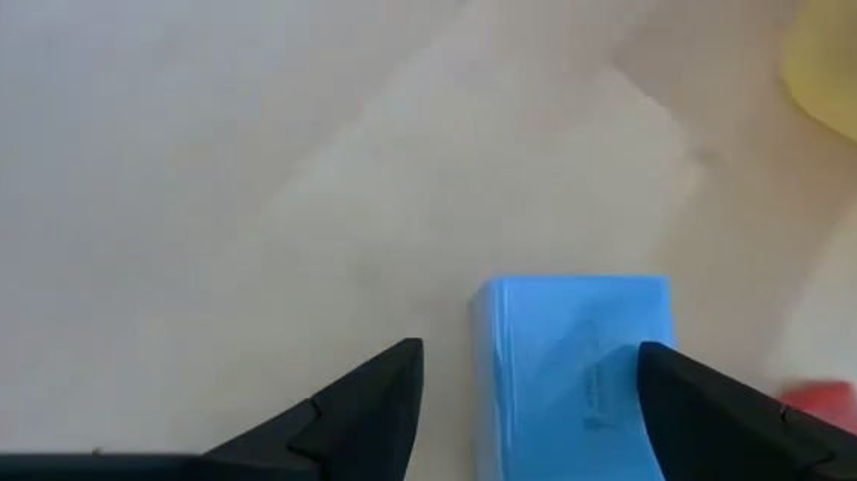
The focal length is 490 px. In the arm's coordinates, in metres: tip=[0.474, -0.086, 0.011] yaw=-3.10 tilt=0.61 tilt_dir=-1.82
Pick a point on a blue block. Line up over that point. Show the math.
Blue block: at (577, 394)
Where the gripper would land: (528, 361)
Offset right in the picture ≈ 0.009 m
Offset up in the picture ≈ -0.007 m
Picture right, in the arm's axes = (cos(yaw), sin(yaw)) = (cos(-3.10), sin(-3.10)) = (-0.999, -0.042)
Picture up, in the arm's axes = (-sin(yaw), cos(yaw)) = (0.042, -0.999)
Move = offset right × picture right + offset up × picture up = 0.009 × (-0.999, -0.042) + (-0.007) × (0.042, -0.999) = (-0.009, 0.007) m
Goal = tip + move = (0.474, -0.086) + (-0.009, 0.007) = (0.465, -0.079) m
Length of the move = √((-0.009)² + 0.007²) = 0.011 m
Lined up to begin with (within 0.02 m)? 0.011 < 0.02, so yes
